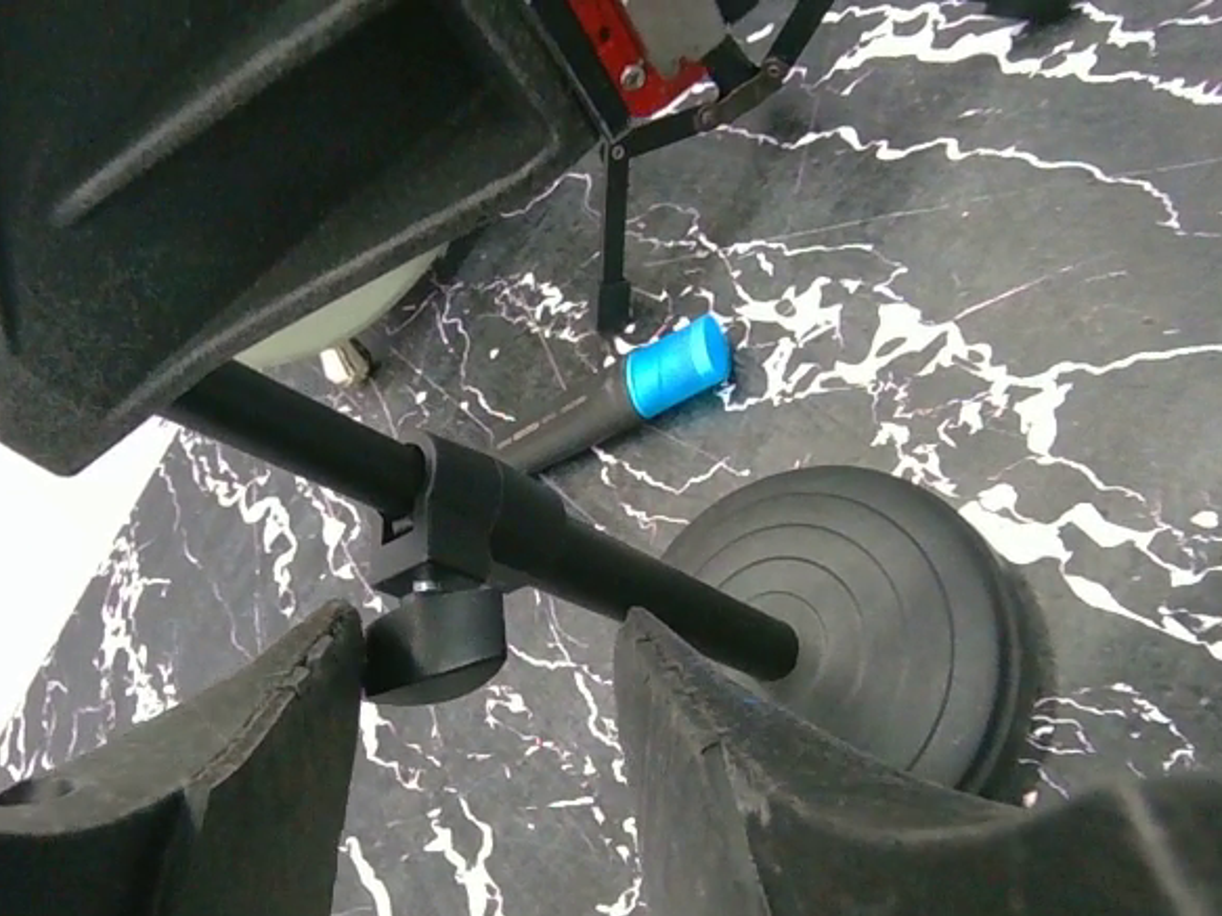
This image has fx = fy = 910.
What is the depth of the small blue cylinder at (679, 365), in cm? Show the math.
Physical span ≈ 3.5 cm
Endpoints: (630, 390), (725, 342)
Span in the image = √((725 − 630)² + (390 − 342)²) = 106 px
Depth = focal length × physical span ÷ span in the image = 910 × 3.5 ÷ 106 = 30.0 cm
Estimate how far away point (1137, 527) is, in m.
0.205
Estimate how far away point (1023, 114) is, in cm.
26.1
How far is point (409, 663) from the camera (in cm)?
14.1
